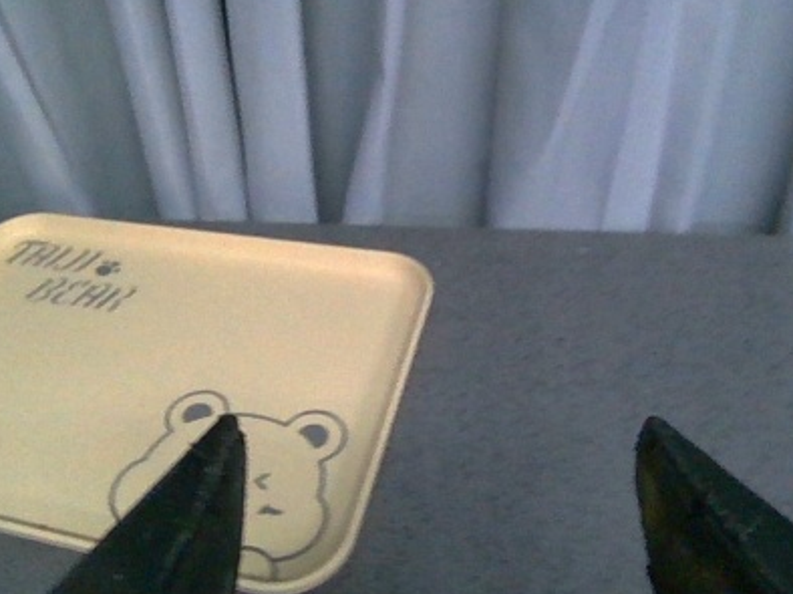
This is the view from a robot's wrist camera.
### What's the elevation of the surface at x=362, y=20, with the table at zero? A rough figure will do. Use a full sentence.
Measured up from the table, the surface at x=362, y=20 is at 15 centimetres.

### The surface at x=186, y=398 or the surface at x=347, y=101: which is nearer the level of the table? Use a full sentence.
Of the surface at x=186, y=398 and the surface at x=347, y=101, the surface at x=186, y=398 is lower.

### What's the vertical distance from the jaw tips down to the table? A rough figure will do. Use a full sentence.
To bring its tips level with the table, the hand must descend 23 centimetres.

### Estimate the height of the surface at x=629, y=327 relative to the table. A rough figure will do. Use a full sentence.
Measured up from the table, the surface at x=629, y=327 is at 0 centimetres.

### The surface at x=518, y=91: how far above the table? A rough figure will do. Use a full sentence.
The surface at x=518, y=91 is 11 centimetres above the table.

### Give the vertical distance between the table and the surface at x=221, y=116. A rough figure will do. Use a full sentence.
Measured up from the table, the surface at x=221, y=116 is at 9 centimetres.

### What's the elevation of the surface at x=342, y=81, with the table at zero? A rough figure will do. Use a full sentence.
Measured up from the table, the surface at x=342, y=81 is at 11 centimetres.

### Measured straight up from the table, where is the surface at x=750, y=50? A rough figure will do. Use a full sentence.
Relative to the table, the height of the surface at x=750, y=50 is 12 centimetres.

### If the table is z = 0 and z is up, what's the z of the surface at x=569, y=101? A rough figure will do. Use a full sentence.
Relative to the table, the height of the surface at x=569, y=101 is 11 centimetres.

